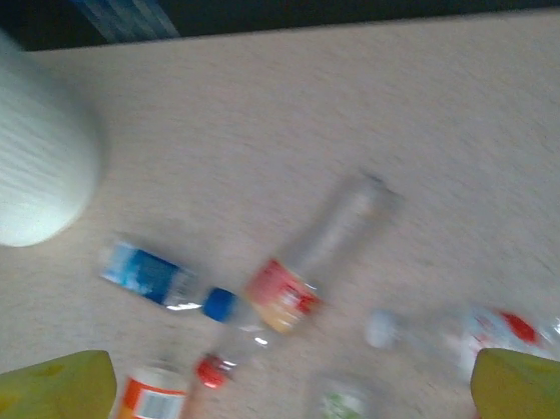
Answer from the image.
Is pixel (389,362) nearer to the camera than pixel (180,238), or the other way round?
Pixel (389,362)
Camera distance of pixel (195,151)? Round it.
49 cm
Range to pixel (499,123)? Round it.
39 cm
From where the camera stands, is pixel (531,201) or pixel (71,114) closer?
Pixel (531,201)
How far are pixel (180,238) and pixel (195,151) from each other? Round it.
11 cm
